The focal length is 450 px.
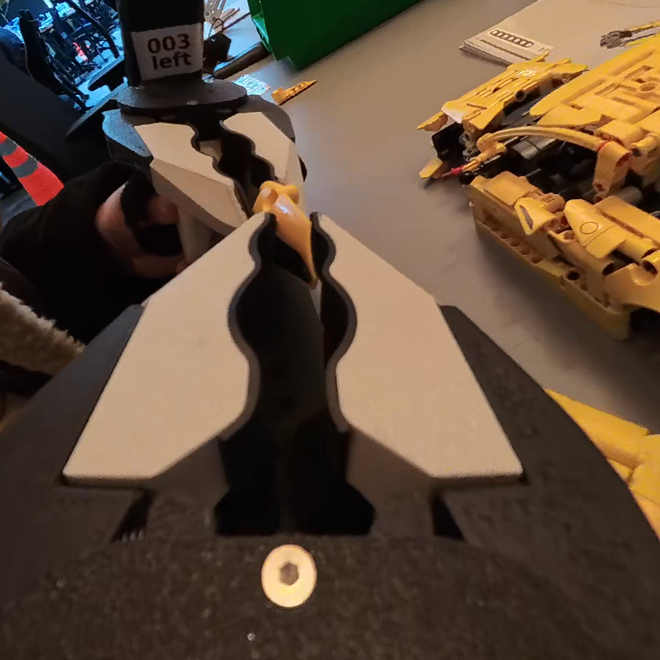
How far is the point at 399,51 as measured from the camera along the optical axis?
460 mm

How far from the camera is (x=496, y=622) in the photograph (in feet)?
0.17

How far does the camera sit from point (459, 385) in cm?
8.1

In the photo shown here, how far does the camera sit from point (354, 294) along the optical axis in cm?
9.9

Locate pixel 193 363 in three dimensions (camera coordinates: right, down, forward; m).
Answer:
(-0.025, 0.005, 0.081)

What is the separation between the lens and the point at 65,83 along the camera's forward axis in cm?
330.9

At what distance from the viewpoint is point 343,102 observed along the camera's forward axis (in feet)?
1.45

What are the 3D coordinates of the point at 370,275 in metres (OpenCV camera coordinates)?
(0.009, -0.014, 0.104)

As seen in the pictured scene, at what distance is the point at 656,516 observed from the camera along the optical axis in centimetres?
15.7

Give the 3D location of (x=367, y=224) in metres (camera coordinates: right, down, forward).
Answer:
(0.025, -0.075, 0.308)

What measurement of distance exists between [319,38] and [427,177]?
14.15 inches

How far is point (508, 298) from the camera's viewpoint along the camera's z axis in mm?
230

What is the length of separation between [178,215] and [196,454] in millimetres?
158

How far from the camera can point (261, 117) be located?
0.22 m
